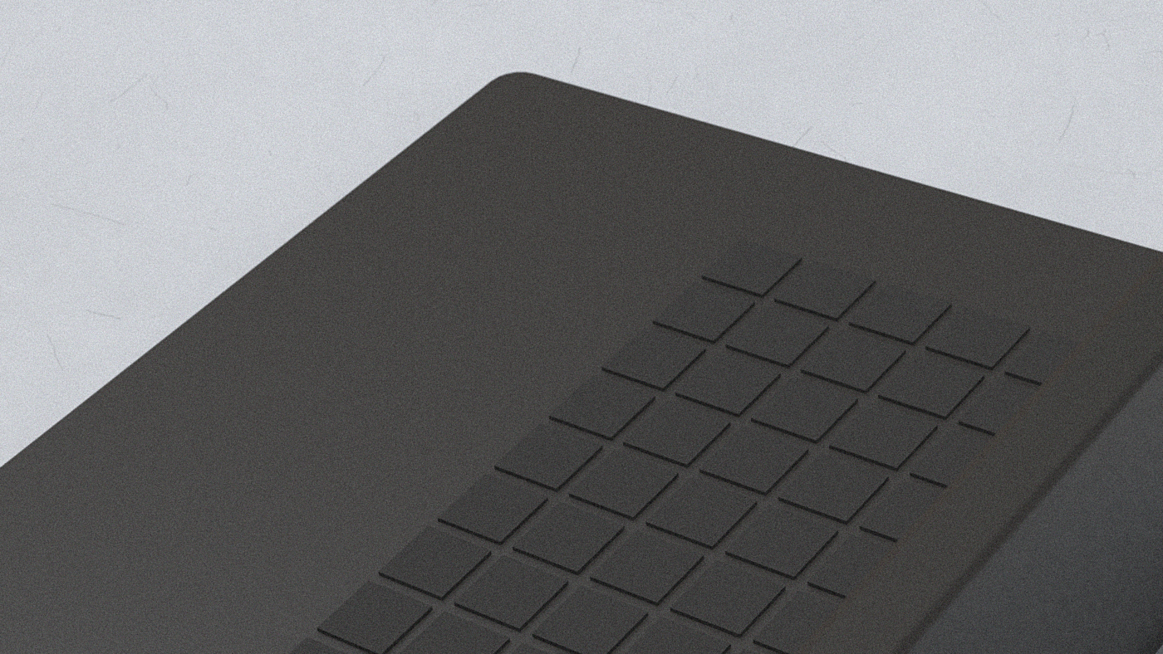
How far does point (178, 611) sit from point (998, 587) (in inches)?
12.29

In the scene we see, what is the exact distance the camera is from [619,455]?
634 millimetres

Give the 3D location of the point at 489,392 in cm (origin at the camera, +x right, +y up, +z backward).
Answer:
(-1.9, -1.4, -65.8)

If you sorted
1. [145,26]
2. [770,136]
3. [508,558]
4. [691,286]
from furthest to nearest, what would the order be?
[145,26] > [770,136] > [691,286] > [508,558]

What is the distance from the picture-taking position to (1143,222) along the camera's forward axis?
0.704 m

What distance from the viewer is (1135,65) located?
759 mm

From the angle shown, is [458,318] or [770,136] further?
[770,136]

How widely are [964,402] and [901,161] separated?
0.369ft

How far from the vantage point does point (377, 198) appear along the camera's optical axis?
0.725 metres

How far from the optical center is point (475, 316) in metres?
0.682

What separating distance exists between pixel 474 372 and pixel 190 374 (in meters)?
0.063

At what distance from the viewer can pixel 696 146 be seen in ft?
2.390

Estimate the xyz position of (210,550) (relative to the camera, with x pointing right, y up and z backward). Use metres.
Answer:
(-0.075, -0.045, -0.625)

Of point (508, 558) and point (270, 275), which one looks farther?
point (270, 275)

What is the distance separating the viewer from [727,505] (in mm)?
617

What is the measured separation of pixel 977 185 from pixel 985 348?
0.272ft

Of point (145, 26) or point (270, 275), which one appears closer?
point (270, 275)

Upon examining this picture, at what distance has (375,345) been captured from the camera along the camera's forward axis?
67.7cm

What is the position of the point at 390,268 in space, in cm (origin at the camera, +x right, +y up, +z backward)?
(-4.3, 1.3, -70.1)

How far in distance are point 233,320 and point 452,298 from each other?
49 mm

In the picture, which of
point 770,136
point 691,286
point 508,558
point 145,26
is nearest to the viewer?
point 508,558

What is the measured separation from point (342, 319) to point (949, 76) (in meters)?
0.174

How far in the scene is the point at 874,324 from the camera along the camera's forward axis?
661mm
